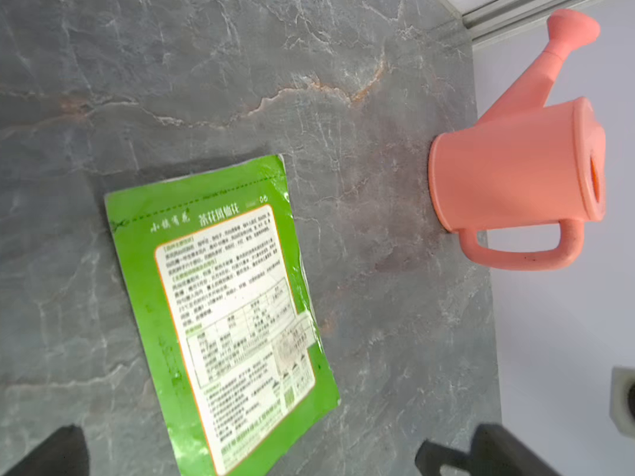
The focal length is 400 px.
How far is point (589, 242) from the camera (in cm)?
45.0
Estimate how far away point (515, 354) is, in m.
0.494
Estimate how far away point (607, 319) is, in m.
0.436
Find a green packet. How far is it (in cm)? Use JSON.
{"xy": [204, 235], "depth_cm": 19.3}
